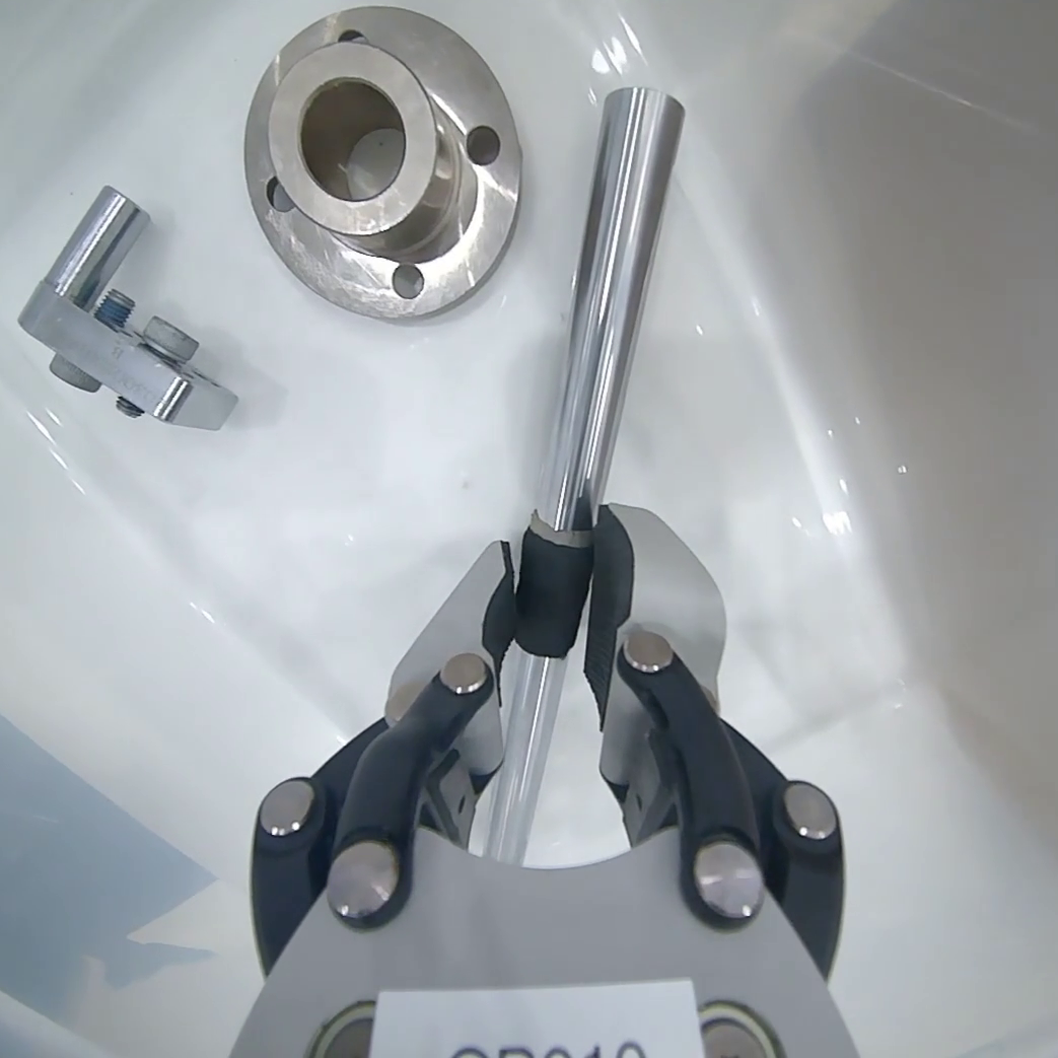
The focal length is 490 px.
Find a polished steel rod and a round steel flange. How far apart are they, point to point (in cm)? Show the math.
Polished steel rod: pixel (640, 119), depth ≈ 9.4 cm
Round steel flange: pixel (383, 152), depth ≈ 10.1 cm
Gap in the image plane ≈ 5.4 cm
Depth gap = 10.1 - 9.4 = 0.7 cm
Total distance = √(gap in the image plane² + depth gap²) = √(5.4² + 0.7²) = 5.4 cm
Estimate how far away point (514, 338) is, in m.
0.118
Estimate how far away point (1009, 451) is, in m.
0.130
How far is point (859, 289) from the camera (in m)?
0.115
